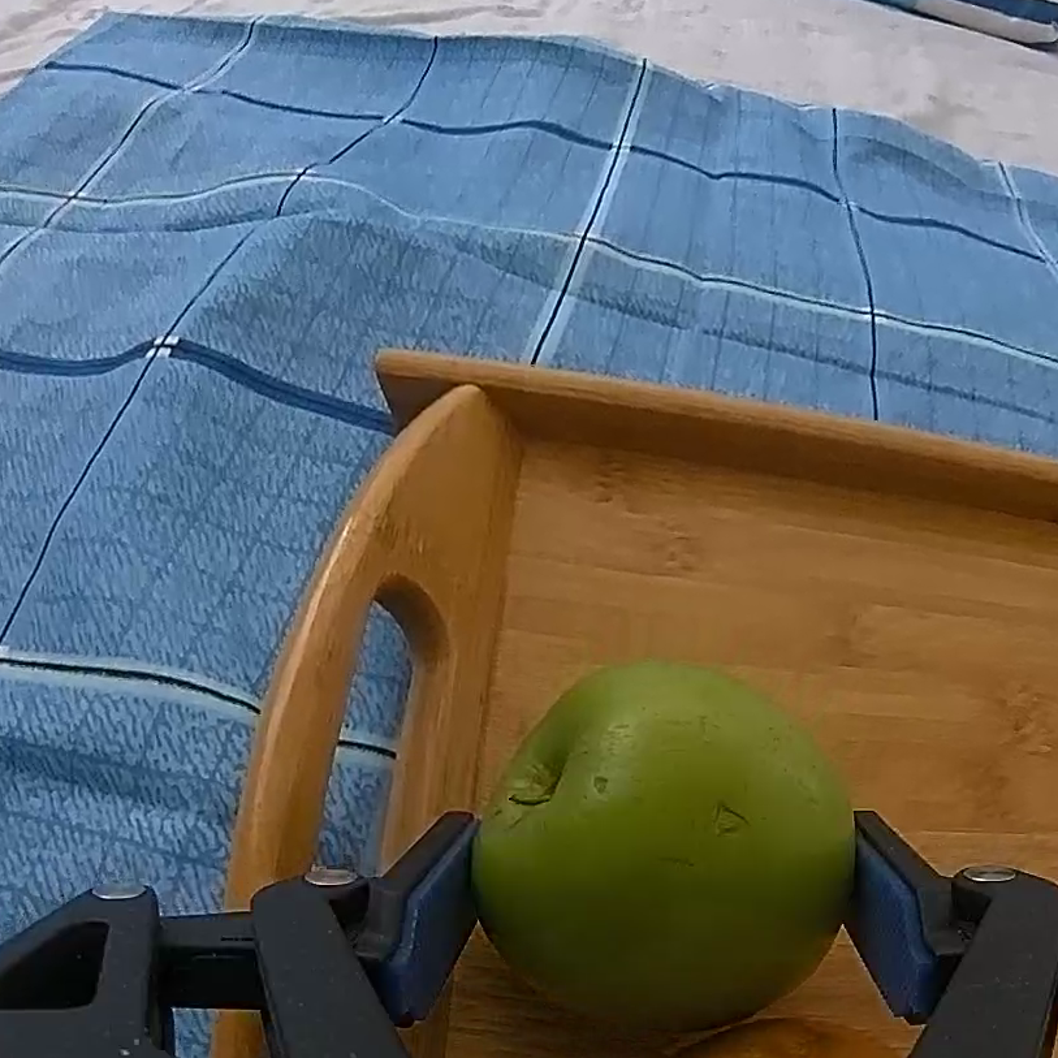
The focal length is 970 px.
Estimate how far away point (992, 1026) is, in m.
0.07
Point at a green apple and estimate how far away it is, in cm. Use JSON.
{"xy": [665, 843], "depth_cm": 12.2}
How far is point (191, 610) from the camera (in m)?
0.21
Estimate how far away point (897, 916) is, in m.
0.11
